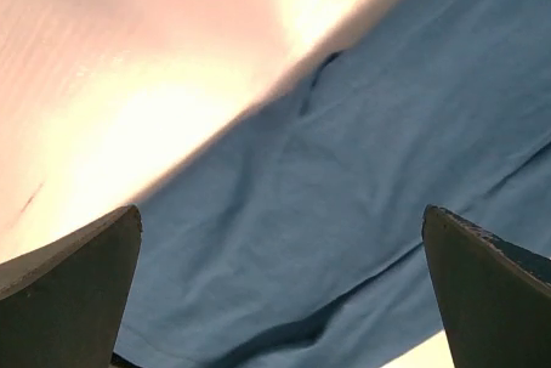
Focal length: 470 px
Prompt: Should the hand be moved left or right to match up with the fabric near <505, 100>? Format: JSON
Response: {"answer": "right"}

